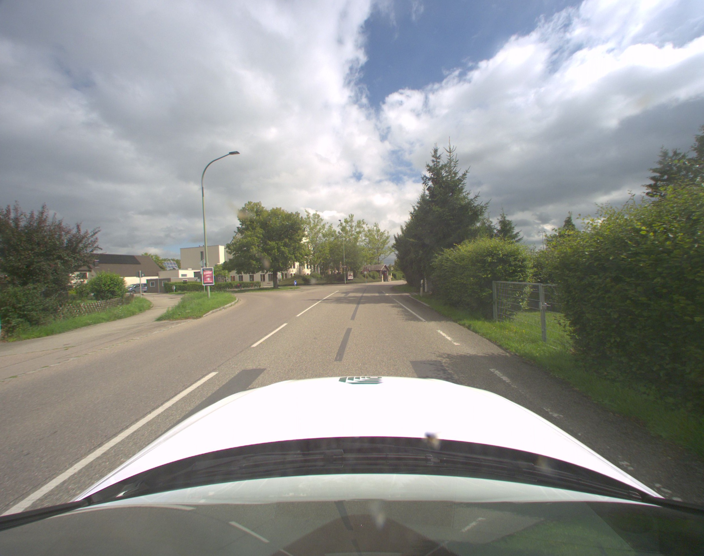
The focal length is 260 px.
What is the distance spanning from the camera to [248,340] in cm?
659

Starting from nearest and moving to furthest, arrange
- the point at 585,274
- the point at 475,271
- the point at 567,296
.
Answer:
the point at 585,274, the point at 567,296, the point at 475,271

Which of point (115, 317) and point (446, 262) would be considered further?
point (115, 317)

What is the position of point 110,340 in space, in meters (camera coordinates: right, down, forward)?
(-6.63, 1.70, 7.10)

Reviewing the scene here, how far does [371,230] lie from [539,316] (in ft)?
201

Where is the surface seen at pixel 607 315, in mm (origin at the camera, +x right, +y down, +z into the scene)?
(3478, 529, 3658)

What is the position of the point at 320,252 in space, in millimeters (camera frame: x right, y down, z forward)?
(-6795, -4409, 49480)

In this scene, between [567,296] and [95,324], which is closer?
[567,296]

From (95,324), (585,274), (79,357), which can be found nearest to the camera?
(585,274)

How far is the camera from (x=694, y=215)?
2.81 m

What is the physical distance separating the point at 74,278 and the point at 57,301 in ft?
4.59

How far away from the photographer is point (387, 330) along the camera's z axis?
712 cm

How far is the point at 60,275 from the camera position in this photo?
11249mm

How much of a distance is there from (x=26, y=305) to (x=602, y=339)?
55.9 feet

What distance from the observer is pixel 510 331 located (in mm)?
7023

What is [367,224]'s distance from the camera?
55.8 metres

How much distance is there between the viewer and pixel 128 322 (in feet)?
36.5

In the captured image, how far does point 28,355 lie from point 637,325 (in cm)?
1142

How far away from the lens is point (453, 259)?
423 inches

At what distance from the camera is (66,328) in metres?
10.5

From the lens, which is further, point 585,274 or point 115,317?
point 115,317

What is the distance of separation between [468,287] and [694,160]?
6410 millimetres

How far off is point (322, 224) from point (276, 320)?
46816 millimetres
